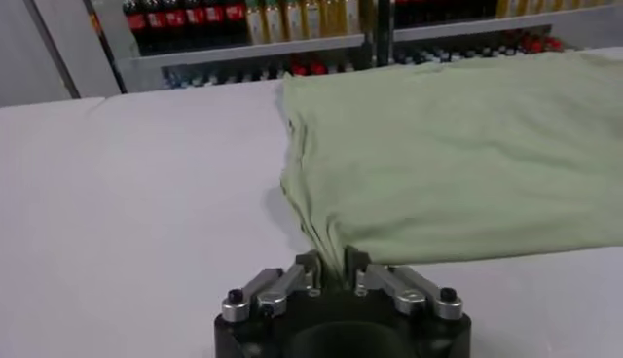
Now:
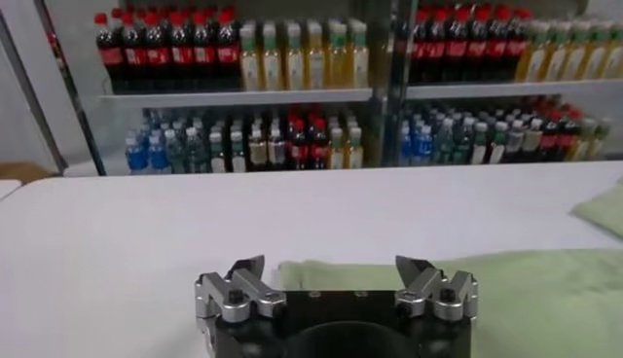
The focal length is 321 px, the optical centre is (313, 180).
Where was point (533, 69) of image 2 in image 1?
[513, 4]
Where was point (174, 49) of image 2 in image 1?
[188, 10]
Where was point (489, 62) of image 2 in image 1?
[469, 2]
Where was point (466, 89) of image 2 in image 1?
[449, 27]
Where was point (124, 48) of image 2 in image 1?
[146, 13]
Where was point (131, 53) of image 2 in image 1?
[153, 18]
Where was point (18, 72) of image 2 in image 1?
[50, 50]
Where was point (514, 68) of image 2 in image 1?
[495, 4]
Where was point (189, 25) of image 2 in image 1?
out of view
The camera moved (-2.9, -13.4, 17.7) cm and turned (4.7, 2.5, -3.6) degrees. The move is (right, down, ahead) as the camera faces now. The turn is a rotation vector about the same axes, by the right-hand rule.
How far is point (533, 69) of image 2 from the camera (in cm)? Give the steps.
In image 1: (513, 4)
Lens distortion: small
With the camera's turn undone = (513, 4) rotated by (-4.7, -2.5, 3.6) degrees = (496, 52)
Disparity in x = 496 - 533 = -37 px
Pixels from centre = 496 - 313 = 183 px
Depth = (focal length * move right - pixels from centre * move ahead) / disparity = (321 * (-2.9) - 183 * 17.7) / (-37) = (-930.9 - 3239.1) / (-37) = -4170 / (-37) = 112.7 cm
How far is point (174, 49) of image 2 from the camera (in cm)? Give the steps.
In image 1: (188, 10)
Lens distortion: small
With the camera's turn undone = (188, 10) rotated by (-4.7, -2.5, 3.6) degrees = (187, 32)
Disparity in y = 32 - 49 = -17 px
Pixels from centre = 32 - 180 = -148 px
Depth = (focal length * move down - pixels from centre * move ahead) / disparity = (321 * (-13.4) - (-148) * 17.7) / (-17) = (-4301.4 - (-2619.6)) / (-17) = -1681.8 / (-17) = 98.9 cm
